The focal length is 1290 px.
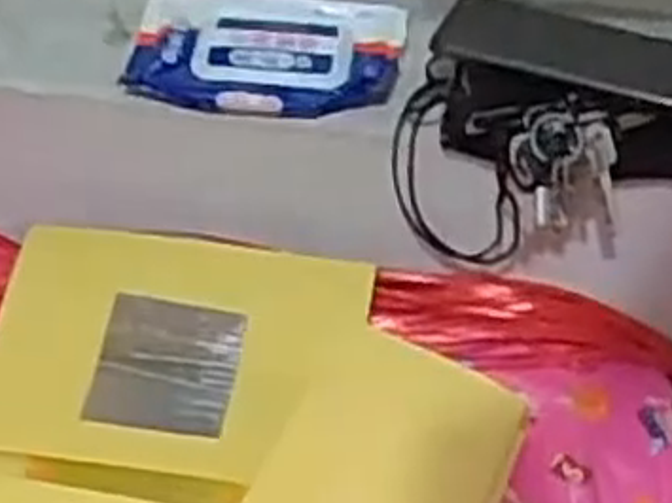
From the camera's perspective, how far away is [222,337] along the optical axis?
2.691 ft

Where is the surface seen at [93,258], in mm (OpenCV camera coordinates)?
(-156, 4, 830)

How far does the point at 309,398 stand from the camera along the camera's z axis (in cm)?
77.4

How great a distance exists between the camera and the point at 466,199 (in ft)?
2.55

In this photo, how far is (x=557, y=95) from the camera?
2.405 feet

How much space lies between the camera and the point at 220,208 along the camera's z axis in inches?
33.18

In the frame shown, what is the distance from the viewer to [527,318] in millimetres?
810

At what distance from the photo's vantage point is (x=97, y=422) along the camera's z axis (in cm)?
78.4

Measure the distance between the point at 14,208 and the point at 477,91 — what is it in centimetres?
35.4

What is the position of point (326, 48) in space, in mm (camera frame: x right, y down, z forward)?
(-6, -128, 808)

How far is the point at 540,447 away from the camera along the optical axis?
2.512ft

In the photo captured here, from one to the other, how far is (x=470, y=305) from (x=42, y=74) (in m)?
0.32

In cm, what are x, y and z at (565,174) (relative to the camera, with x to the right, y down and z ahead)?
(12.6, -4.2, 71.3)

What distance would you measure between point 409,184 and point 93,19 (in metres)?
0.26

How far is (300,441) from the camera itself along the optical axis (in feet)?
2.49

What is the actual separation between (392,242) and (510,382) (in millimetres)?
115

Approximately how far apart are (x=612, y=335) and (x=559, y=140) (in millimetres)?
155

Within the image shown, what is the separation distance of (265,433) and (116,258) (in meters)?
0.16
